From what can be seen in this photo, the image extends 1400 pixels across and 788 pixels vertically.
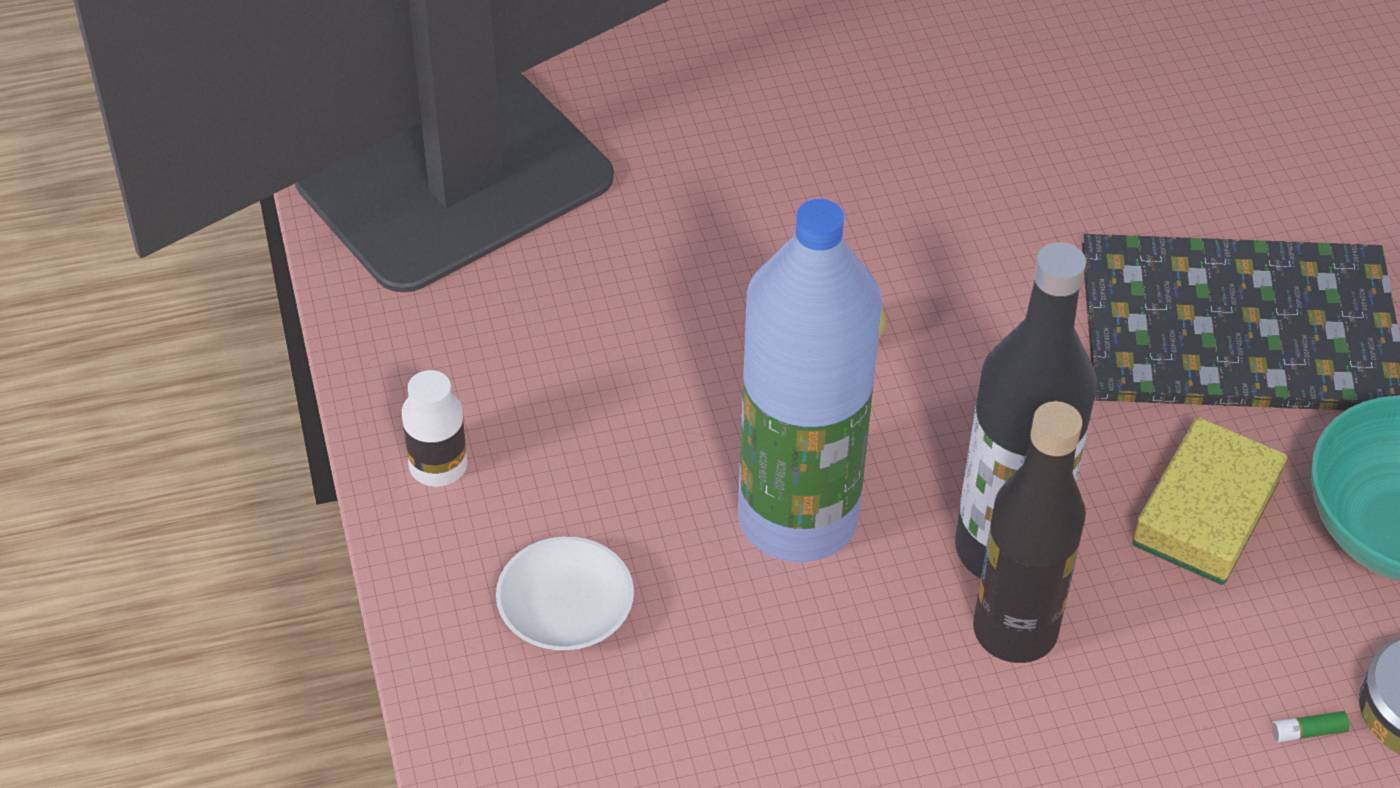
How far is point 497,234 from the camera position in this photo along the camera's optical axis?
6.239 ft

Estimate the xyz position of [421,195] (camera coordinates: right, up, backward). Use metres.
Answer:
(-0.223, 0.159, -1.928)

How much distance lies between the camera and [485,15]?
1801 millimetres

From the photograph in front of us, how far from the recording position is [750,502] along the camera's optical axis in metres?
1.694

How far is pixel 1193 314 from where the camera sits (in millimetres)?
1855

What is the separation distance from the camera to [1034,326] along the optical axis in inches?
60.23

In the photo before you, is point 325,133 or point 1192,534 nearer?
point 1192,534

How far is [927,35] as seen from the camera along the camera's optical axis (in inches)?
81.45

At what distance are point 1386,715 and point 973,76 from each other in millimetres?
686

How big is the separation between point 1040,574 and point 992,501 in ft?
0.252

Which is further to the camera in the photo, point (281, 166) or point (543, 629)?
point (281, 166)

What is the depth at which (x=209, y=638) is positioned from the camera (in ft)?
7.968

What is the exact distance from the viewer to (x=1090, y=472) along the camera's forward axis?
177.1 cm

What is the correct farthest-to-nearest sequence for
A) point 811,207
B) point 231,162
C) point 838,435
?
point 231,162, point 838,435, point 811,207

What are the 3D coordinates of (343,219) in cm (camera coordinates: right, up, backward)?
(-28.2, 13.8, -191.0)

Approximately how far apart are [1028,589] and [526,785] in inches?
14.06

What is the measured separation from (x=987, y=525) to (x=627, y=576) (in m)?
0.252
